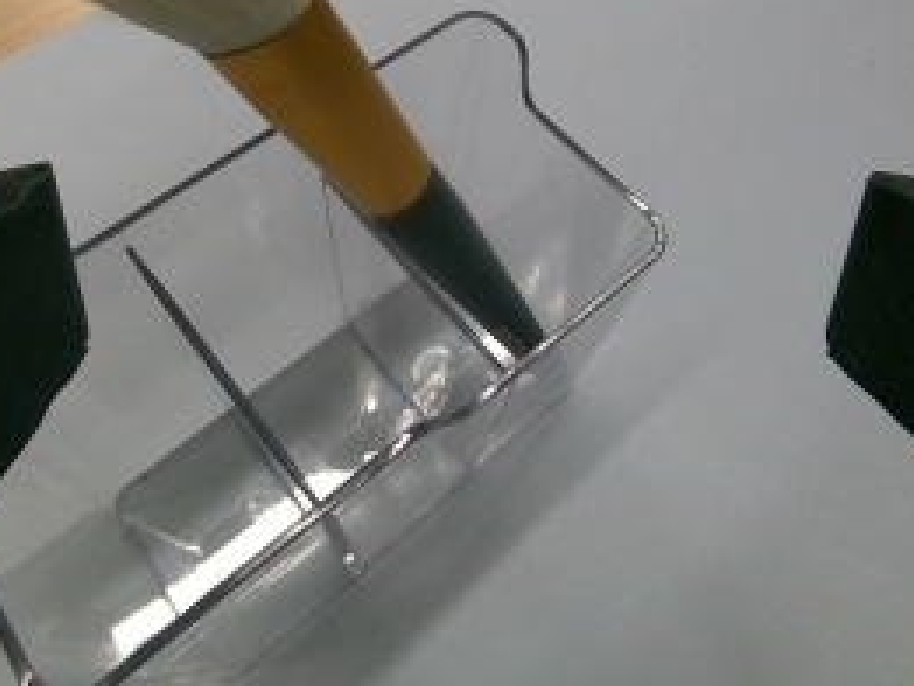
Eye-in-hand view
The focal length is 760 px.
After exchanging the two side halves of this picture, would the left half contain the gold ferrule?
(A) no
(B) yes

(A)

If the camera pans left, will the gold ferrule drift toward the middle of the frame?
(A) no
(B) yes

(B)

